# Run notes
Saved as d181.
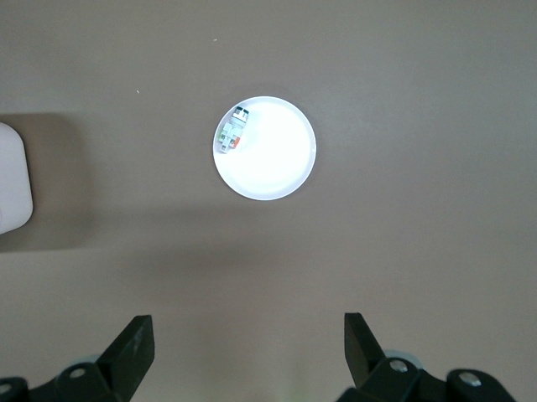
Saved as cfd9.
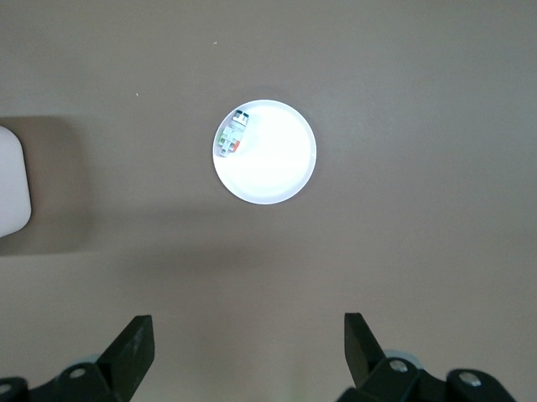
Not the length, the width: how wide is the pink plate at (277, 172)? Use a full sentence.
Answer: Measured across, the pink plate at (277, 172) comes to 185mm.
